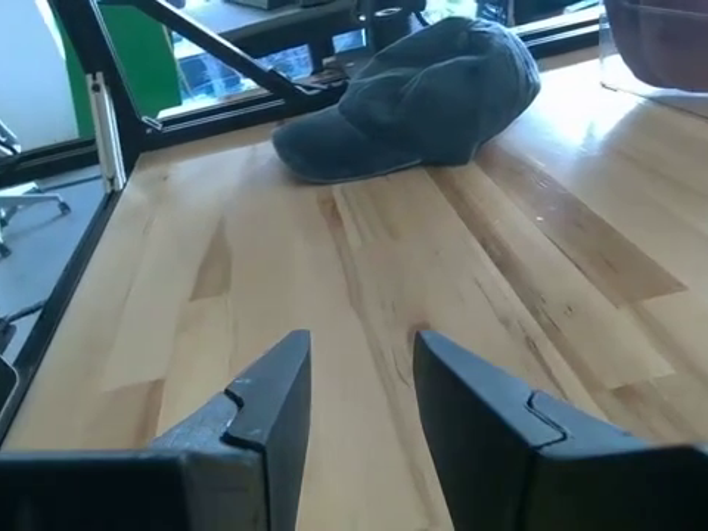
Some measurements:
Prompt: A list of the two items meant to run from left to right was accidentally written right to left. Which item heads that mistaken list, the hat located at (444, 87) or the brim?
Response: The hat

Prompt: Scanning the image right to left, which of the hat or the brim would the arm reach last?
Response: The brim

